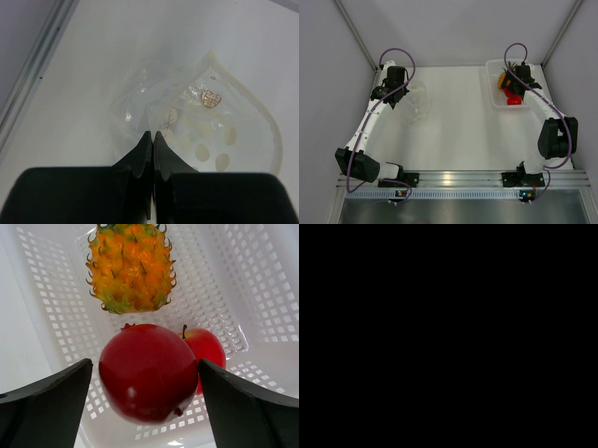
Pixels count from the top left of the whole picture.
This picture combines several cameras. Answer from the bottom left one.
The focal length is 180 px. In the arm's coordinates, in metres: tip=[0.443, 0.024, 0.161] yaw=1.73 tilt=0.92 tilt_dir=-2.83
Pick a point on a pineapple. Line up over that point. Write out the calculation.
Pineapple: pixel (131, 268)
Spot straight below the gripper: (144, 362)
Gap right in the image: about -0.020 m
Gap up in the image: about 0.089 m
Image right, in the arm's axes = (cos(yaw), sin(yaw)) = (cos(1.73), sin(1.73)) = (-0.159, 0.987)
Image up, in the arm's axes = (-sin(yaw), cos(yaw)) = (-0.987, -0.159)
Move = gap right * image right + gap up * image up = -0.020 * (-0.159, 0.987) + 0.089 * (-0.987, -0.159) = (-0.085, -0.034) m
New position = tip + move = (0.443, 0.024) + (-0.085, -0.034) = (0.358, -0.010) m
Distance to move = sqrt((-0.085)^2 + (-0.034)^2) = 0.092 m
Lined up already (within 0.02 m)? 0.092 >= 0.02, so no
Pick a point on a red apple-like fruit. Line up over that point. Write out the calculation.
Red apple-like fruit: pixel (207, 348)
Spot straight below the gripper: (144, 362)
Gap right in the image: about 0.056 m
Gap up in the image: about 0.011 m
Image right, in the arm's axes = (cos(yaw), sin(yaw)) = (cos(1.73), sin(1.73)) = (-0.159, 0.987)
Image up, in the arm's axes = (-sin(yaw), cos(yaw)) = (-0.987, -0.159)
Move = gap right * image right + gap up * image up = 0.056 * (-0.159, 0.987) + 0.011 * (-0.987, -0.159) = (-0.020, 0.054) m
New position = tip + move = (0.443, 0.024) + (-0.020, 0.054) = (0.423, 0.078) m
Distance to move = sqrt((-0.020)^2 + 0.054^2) = 0.058 m
Lined up already (within 0.02 m)? 0.058 >= 0.02, so no
